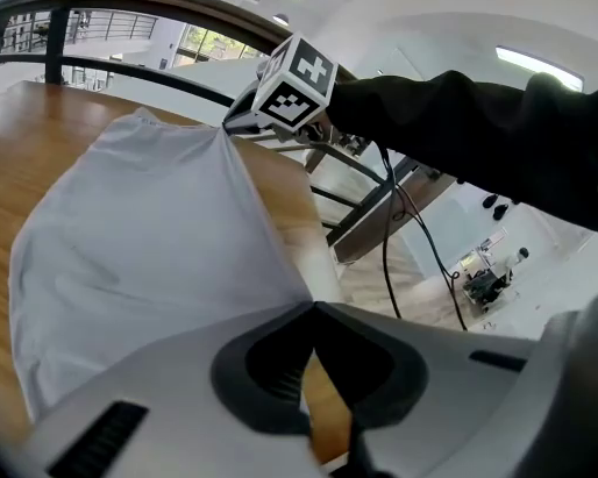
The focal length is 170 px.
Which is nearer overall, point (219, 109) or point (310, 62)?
point (310, 62)

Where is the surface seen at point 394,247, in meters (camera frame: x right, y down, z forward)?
(1.385, 0.141, 2.336)

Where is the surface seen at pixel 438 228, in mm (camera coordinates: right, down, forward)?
(2102, -113, 2207)

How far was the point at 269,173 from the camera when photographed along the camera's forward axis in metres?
0.37

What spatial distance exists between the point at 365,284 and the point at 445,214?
1.82m

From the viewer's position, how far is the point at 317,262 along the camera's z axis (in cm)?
27.9

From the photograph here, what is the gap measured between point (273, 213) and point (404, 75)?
376.8cm

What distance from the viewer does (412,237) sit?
2.54 meters

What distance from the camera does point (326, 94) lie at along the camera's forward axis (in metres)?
0.15

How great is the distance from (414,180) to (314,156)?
58.90 inches

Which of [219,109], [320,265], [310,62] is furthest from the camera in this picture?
[219,109]

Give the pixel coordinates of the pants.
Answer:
(148, 237)

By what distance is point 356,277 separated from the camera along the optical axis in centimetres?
153.3

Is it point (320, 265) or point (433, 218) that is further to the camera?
point (433, 218)

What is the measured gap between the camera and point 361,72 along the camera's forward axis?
1.96 meters

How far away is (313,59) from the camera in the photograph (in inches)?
5.10

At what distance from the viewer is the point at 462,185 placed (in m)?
1.88

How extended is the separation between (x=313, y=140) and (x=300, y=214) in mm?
139
